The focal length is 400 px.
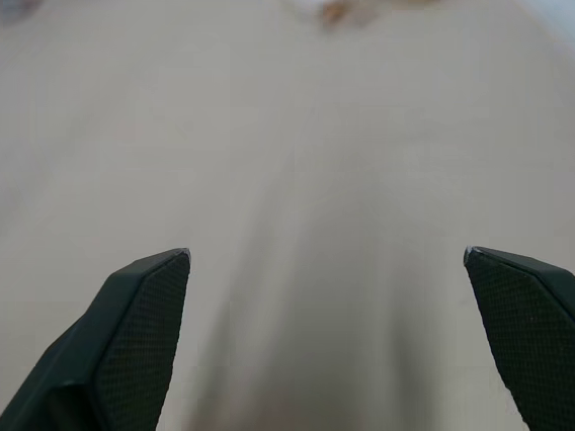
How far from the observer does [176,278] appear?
0.092m

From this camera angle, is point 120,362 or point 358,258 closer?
point 120,362

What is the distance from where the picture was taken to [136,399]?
6.7cm

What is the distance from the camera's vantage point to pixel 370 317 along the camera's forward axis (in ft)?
0.580

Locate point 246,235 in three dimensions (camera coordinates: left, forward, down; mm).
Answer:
(22, 213, 10)

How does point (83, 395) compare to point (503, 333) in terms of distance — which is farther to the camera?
point (503, 333)

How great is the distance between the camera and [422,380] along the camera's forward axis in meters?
0.155

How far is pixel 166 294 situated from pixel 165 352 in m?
0.012

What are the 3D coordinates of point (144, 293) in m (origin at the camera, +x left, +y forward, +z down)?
(0.026, 0.073, 0.014)

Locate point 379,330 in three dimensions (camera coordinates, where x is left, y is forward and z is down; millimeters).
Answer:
(-40, 172, 50)

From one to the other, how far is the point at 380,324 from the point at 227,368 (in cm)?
6.8

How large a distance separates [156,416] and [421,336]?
0.124m

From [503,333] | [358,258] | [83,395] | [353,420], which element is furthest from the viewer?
[358,258]

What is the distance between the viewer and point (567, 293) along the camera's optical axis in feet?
0.228

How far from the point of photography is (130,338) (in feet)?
0.217

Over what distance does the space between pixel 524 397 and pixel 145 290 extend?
2.98 inches

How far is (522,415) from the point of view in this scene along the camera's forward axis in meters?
0.077

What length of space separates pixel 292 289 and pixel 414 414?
7.4 centimetres

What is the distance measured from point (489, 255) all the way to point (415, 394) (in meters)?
0.085

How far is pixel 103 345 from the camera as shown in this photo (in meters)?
0.060

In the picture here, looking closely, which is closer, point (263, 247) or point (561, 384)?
point (561, 384)

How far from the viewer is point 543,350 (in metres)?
0.071

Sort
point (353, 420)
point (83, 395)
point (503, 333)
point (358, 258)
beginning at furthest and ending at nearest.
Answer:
point (358, 258)
point (353, 420)
point (503, 333)
point (83, 395)
